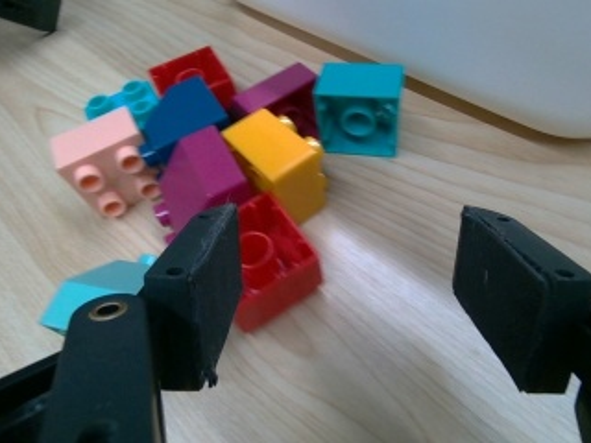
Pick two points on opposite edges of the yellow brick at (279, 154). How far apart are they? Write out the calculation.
True size ≈ 4.2 cm
Edges: (249, 115), (320, 207)
Apparent size = √((320 − 249)² + (207 − 115)²) = 116 px
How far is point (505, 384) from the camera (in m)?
0.115
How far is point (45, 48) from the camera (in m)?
0.250
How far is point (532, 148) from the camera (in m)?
0.162
